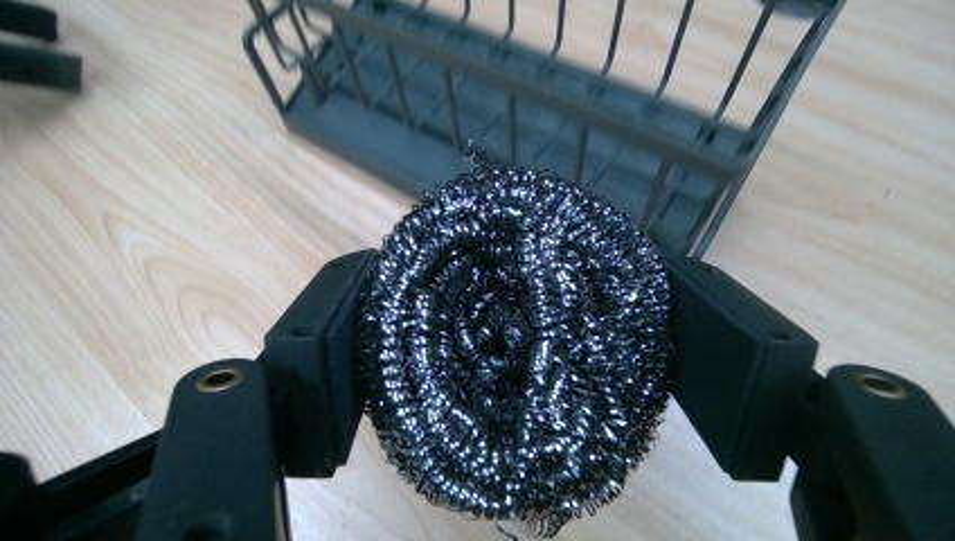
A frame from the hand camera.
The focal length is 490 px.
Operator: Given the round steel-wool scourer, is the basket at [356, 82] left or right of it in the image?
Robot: left
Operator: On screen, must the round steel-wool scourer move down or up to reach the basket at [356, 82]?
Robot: up
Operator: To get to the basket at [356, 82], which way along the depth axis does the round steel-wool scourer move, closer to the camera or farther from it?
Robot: farther
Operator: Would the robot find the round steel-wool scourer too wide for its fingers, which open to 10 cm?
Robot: nope
